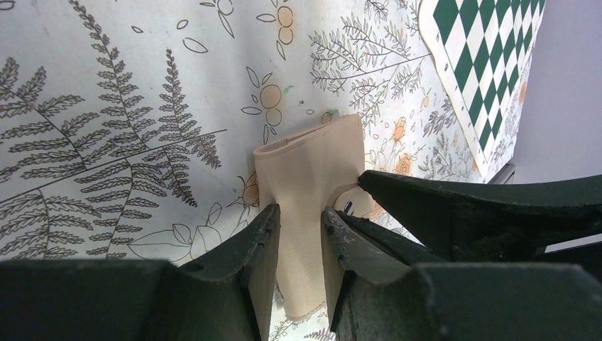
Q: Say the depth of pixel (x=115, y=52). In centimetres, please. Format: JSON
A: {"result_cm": 9.6}
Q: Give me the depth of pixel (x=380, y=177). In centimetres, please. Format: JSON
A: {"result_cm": 17.3}
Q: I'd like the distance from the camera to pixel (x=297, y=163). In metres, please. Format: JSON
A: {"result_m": 0.149}
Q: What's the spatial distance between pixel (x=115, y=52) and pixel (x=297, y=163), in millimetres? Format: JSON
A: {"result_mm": 85}
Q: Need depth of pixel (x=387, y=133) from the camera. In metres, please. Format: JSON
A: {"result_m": 0.228}
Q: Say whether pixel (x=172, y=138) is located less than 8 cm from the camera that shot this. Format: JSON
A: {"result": false}
